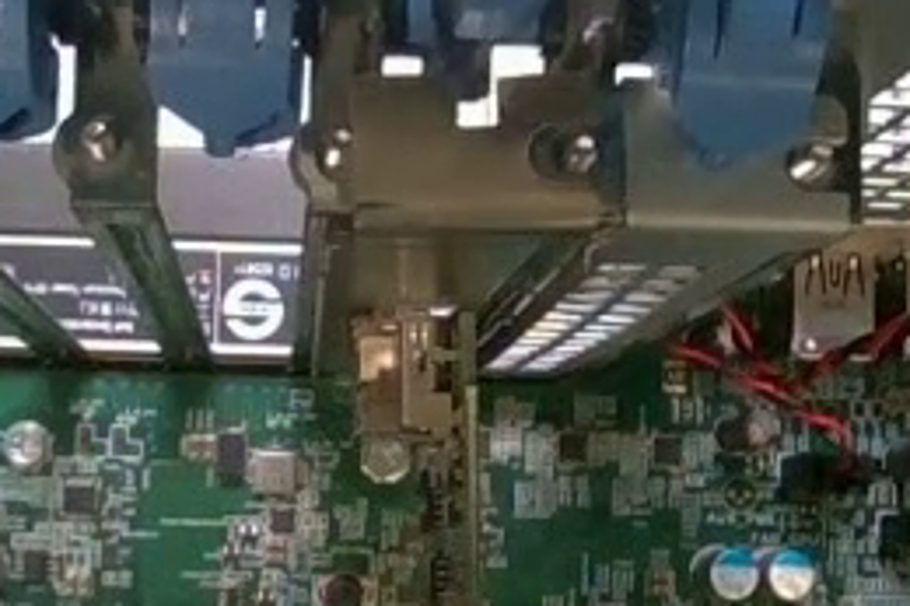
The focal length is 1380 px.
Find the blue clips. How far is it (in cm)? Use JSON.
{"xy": [229, 19], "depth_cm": 10.3}
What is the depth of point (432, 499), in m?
0.23
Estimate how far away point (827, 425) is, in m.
0.22
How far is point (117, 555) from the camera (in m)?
0.23
